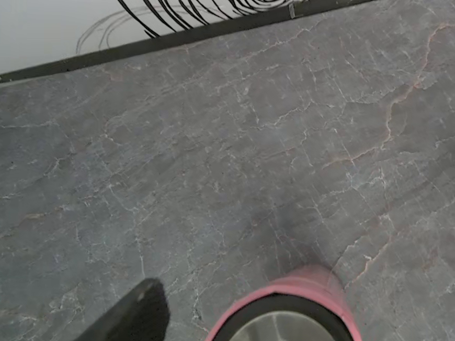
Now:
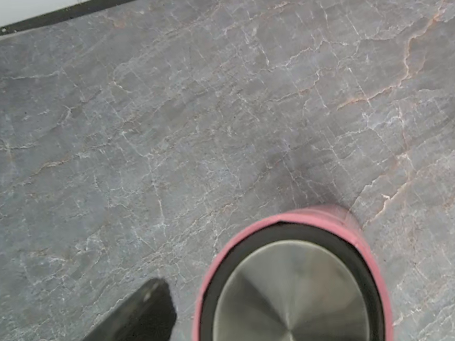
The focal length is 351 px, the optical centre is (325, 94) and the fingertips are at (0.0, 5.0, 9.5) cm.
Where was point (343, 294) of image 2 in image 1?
out of view
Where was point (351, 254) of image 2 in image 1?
[337, 326]
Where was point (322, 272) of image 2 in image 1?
out of view
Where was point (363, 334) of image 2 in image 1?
out of view
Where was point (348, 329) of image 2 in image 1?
out of view
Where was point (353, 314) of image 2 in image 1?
out of view
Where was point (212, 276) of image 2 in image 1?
out of view
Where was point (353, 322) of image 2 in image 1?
out of view
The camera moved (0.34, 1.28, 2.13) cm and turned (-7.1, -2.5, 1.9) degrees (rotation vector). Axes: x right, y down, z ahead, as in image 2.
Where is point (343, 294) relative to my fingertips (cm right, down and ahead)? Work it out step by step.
Same point in image 1: out of view, so can't triangulate
Estimated depth: about 11.0 cm
Right of the camera: about 0.6 cm
Down from the camera: about 5.9 cm
From the fingertips = (right, down, depth) - fingertips = (0.6, 5.9, 11.0) - (0.0, 5.0, 9.5) = (0.6, 0.9, 1.5) cm
Between the fingers? maybe
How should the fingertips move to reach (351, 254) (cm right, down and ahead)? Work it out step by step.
Same point in image 1: (337, 326)
Lens distortion: small, but non-square pixels can throw off triangulation
Estimated depth: about 11.4 cm
Right of the camera: about 0.8 cm
Down from the camera: about 4.9 cm
From the fingertips = (right, down, depth) - fingertips = (0.8, 4.9, 11.4) - (0.0, 5.0, 9.5) = (0.8, -0.1, 1.9) cm
Between the fingers? no
